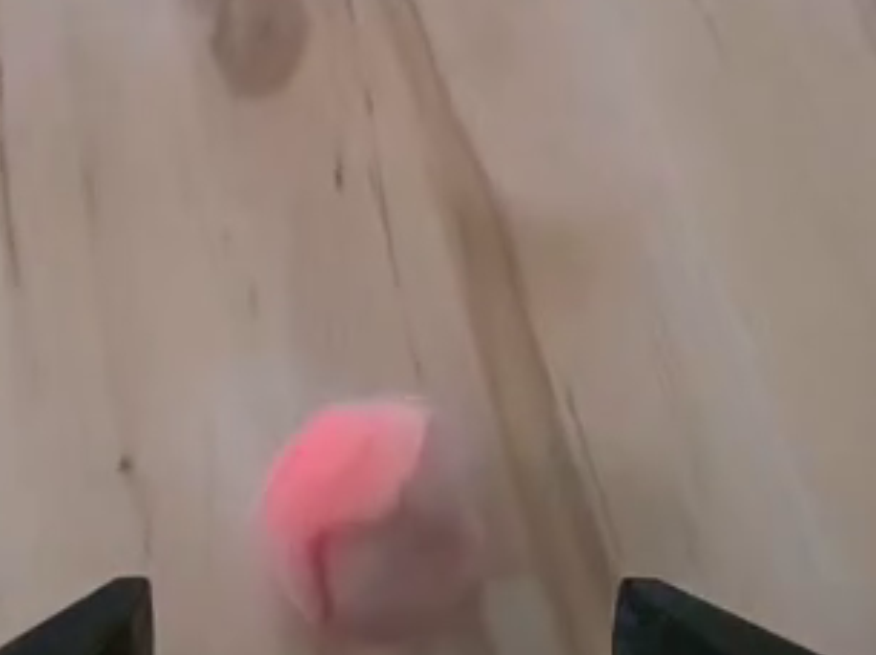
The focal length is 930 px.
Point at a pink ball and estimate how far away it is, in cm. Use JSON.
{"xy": [366, 504], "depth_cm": 11.1}
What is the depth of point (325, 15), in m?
0.169
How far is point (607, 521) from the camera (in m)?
0.138
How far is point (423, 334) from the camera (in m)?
0.148
